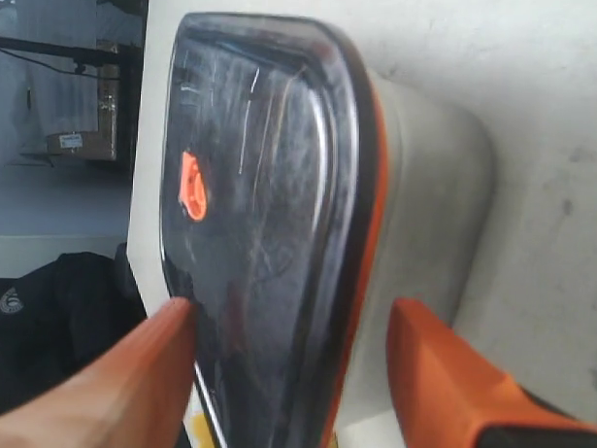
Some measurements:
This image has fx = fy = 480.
Q1. Find the distance between the spot at pixel <541, 412> and the camera. (Unit: centimetres) Roughly is fine.
A1. 7

Q2. Find the distance between the spot at pixel <247, 417> and the camera. (Unit: centimetres) Roughly is fine.
A2. 16

Q3. Find the distance between the spot at pixel <335, 338> and the camera. (Unit: centimetres) Roughly is fine.
A3. 12

Q4. Find the distance between the spot at pixel <215, 224> and the camera. (Unit: centimetres) Roughly is fine.
A4. 18

